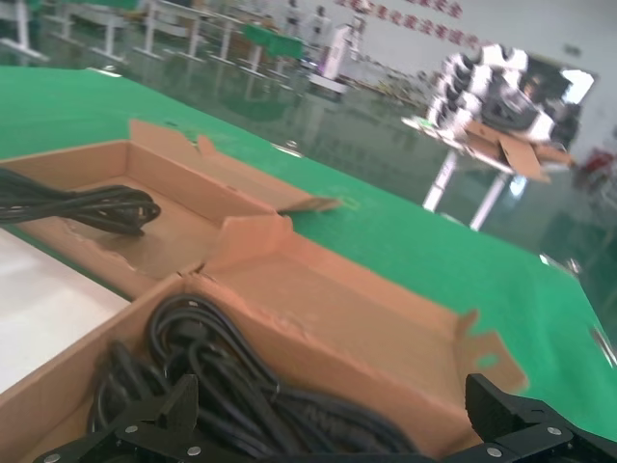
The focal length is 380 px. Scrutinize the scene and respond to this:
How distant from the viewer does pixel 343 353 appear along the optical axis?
274mm

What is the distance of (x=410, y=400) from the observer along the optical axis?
0.26m

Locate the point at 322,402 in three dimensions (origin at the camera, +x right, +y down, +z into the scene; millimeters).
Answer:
(9, 119, 264)

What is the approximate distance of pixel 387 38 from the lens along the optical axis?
539.1 cm

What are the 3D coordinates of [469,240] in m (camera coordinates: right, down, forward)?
(0.285, 0.014, 0.677)

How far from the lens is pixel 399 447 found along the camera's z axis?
0.25 metres

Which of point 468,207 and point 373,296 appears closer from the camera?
point 373,296

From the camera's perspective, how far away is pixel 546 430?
100 millimetres

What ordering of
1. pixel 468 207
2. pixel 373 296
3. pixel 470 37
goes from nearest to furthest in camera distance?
pixel 373 296, pixel 468 207, pixel 470 37

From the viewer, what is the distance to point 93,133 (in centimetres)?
61.2

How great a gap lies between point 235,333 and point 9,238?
0.817ft

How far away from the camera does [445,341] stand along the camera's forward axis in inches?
16.09

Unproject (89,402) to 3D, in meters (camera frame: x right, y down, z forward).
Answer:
(-0.139, 0.107, 0.235)

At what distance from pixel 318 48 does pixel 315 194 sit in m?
5.35

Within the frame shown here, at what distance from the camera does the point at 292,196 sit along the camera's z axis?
0.63 metres

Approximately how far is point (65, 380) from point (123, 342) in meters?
0.04

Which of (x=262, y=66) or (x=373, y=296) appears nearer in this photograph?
(x=373, y=296)

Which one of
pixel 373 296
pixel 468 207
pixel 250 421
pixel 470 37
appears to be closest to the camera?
pixel 250 421

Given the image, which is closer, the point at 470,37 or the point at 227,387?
the point at 227,387

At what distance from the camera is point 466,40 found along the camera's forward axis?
16.599 ft

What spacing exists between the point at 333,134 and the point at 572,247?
278.2 centimetres

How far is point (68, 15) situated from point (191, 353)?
550.3cm

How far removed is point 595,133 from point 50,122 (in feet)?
16.57
